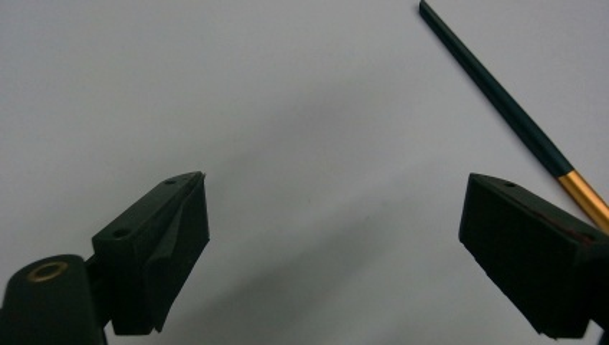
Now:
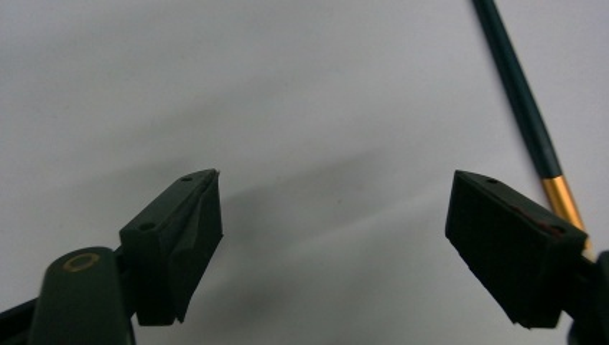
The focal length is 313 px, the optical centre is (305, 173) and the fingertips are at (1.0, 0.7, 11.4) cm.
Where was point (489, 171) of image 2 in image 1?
[500, 174]
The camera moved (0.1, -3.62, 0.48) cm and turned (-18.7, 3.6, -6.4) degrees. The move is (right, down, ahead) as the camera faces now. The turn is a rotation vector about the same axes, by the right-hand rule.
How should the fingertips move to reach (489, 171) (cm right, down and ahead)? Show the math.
Same point in image 1: (500, 174)
Lens distortion: small
Without the rotation = (500, 174) rotated by (18.7, -3.6, 6.4) degrees = (485, 92)
Shift in y = 92 - 171 = -79 px
Pixels from centre = 92 - 173 = -81 px
Depth = (focal length * move down - pixels from centre * move ahead) / shift = (313 * (-3.62) - (-81) * 0.48) / (-79) = (-1133.06 - (-38.88)) / (-79) = -1094.18 / (-79) = 13.9 cm
Right of the camera = (x - centre x) * depth / focal length = (489 - 305) * 13.9 / 313 = 8.2 cm
Down from the camera = (y - centre y) * depth / focal length = (171 - 173) * 13.9 / 313 = -0.1 cm
From the fingertips = (right, down, depth) - fingertips = (8.2, -0.1, 13.9) - (1.0, 0.7, 11.4) = (7.2, -0.8, 2.5) cm
If I closed now, would that point be between the fingertips? no
